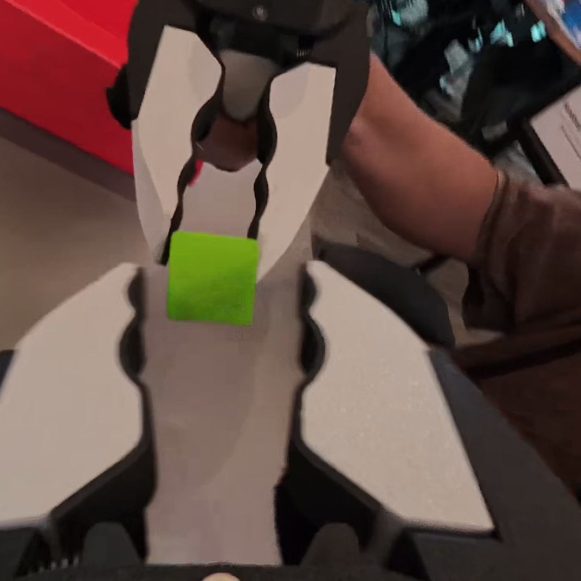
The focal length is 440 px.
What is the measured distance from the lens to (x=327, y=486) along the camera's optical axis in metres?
0.069

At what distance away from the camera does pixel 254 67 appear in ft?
0.661

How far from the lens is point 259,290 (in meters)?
0.432

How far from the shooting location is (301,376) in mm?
414

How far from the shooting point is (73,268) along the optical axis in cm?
31.6

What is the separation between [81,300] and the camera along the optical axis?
0.100 m

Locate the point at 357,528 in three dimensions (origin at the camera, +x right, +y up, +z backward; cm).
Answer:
(0.9, -3.6, -6.7)

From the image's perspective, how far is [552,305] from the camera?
18.38 inches

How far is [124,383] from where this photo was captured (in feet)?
0.257

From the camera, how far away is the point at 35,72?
307 millimetres

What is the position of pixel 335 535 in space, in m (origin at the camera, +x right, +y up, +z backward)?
(0.005, -0.033, -0.059)
